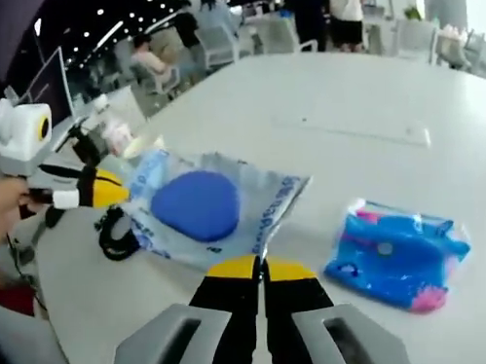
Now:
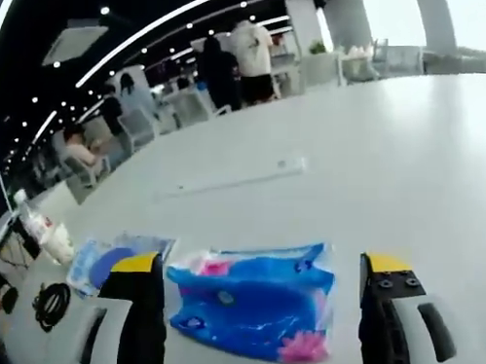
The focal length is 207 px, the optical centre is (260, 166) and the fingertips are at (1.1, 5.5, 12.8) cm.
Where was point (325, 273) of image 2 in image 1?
[464, 244]
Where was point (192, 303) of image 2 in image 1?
[349, 250]
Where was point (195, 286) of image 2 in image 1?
[364, 235]
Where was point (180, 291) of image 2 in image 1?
[341, 238]
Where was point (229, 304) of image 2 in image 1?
[386, 255]
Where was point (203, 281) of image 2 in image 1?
[373, 231]
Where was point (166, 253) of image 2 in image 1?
[296, 191]
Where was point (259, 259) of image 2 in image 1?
[405, 218]
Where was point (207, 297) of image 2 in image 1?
[367, 246]
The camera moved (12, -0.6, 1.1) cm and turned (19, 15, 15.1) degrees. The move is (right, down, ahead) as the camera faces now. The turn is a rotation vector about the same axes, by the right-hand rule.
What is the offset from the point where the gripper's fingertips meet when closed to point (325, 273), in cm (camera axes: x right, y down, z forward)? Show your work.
Same point in image 1: (464, 244)
Lens distortion: too large to triangulate
Estimated depth: about 11.1 cm
Right of the camera: about 4.0 cm
Down from the camera: about 6.6 cm
From the fingertips = (right, down, depth) - fingertips = (4.0, 6.6, 11.1) - (1.1, 5.5, 12.8) = (2.9, 1.1, -1.7) cm
Would the fingertips close on that exact spot? maybe
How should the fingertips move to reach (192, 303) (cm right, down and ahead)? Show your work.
Same point in image 1: (349, 250)
Lens distortion: too large to triangulate
Estimated depth: about 14.1 cm
Right of the camera: about -5.8 cm
Down from the camera: about 11.6 cm
From the fingertips = (right, down, depth) - fingertips = (-5.8, 11.6, 14.1) - (1.1, 5.5, 12.8) = (-6.9, 6.1, 1.3) cm
Would the fingertips close on that exact spot? no
